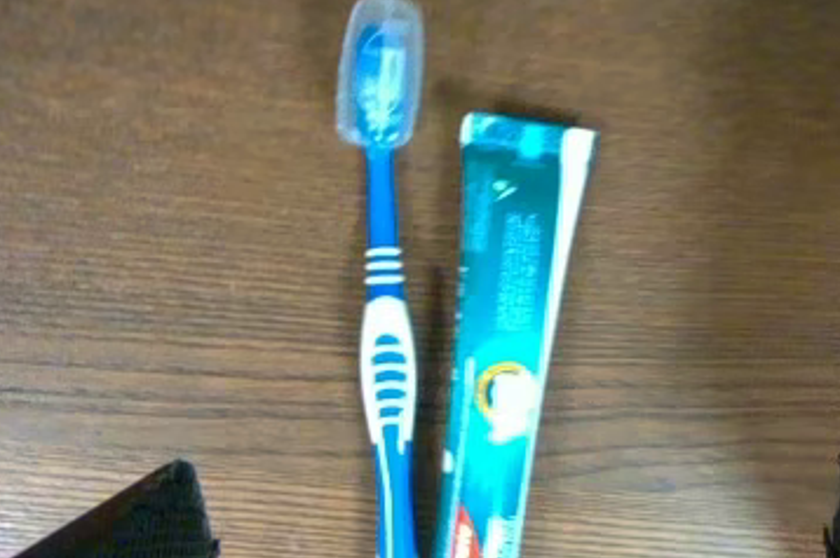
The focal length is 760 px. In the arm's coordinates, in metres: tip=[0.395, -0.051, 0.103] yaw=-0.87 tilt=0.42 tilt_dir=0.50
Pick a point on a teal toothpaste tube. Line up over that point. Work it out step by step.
Teal toothpaste tube: at (529, 158)
Spot straight below the gripper: (488, 347)
Error right in the image ~ 0.012 m
Error up in the image ~ 0.048 m
Image right, in the arm's axes = (cos(yaw), sin(yaw)) = (cos(-0.87), sin(-0.87)) = (0.645, -0.764)
Image up, in the arm's axes = (-sin(yaw), cos(yaw)) = (0.764, 0.645)
Move = error right * image right + error up * image up = 0.012 * (0.645, -0.764) + 0.048 * (0.764, 0.645) = (0.044, 0.022) m
Target = tip + move = (0.395, -0.051) + (0.044, 0.022) = (0.439, -0.029) m
Length of the move = sqrt(0.044**2 + 0.022**2) = 0.049 m
Lined up already (within 0.02 m)? 0.049 >= 0.02, so no
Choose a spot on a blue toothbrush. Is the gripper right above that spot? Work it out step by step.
Blue toothbrush: at (381, 43)
Spot straight below the gripper: (488, 347)
Error right in the image ~ -0.025 m
Error up in the image ~ 0.073 m
Image right, in the arm's axes = (cos(yaw), sin(yaw)) = (cos(-0.87), sin(-0.87)) = (0.645, -0.764)
Image up, in the arm's axes = (-sin(yaw), cos(yaw)) = (0.764, 0.645)
Move = error right * image right + error up * image up = -0.025 * (0.645, -0.764) + 0.073 * (0.764, 0.645) = (0.040, 0.066) m
Target = tip + move = (0.395, -0.051) + (0.040, 0.066) = (0.435, 0.015) m
Length of the move = sqrt(0.040**2 + 0.066**2) = 0.077 m
Lined up (within 0.02 m)? 0.077 >= 0.02, so no
